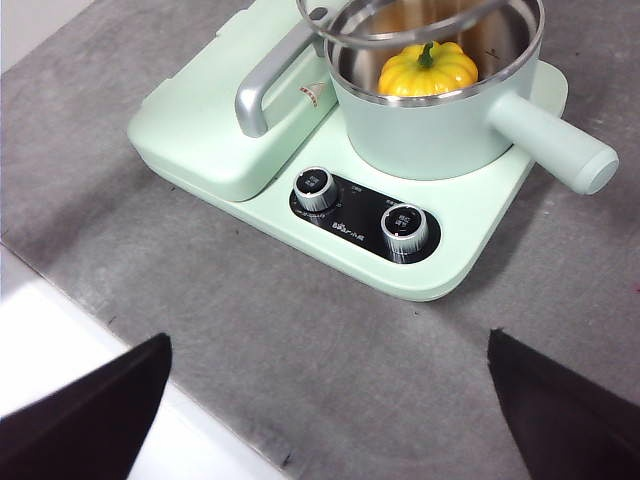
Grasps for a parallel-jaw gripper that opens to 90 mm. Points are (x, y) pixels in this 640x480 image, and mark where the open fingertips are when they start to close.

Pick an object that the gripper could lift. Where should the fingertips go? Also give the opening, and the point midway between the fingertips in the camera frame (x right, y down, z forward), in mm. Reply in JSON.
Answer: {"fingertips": [[293, 174], [341, 216]], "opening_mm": 68, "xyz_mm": [-10, -37, 377]}

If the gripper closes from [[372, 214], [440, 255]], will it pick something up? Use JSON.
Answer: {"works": true}

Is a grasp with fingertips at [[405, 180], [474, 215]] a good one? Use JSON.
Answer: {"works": false, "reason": "misses"}

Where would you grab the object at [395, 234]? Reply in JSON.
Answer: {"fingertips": [[369, 238], [442, 227]]}

